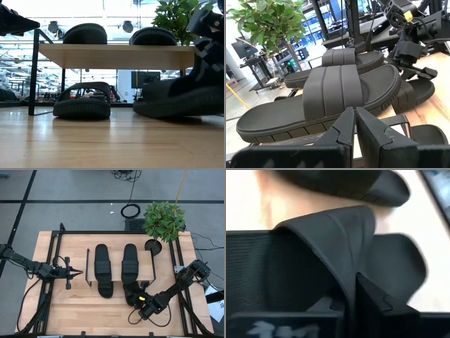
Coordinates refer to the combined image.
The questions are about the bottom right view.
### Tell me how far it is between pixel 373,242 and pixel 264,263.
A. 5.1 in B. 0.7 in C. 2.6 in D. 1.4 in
A.

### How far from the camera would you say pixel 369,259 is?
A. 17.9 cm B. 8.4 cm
A.

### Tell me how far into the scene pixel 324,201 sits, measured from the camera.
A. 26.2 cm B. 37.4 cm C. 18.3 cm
C.

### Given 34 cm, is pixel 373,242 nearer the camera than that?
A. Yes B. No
A.

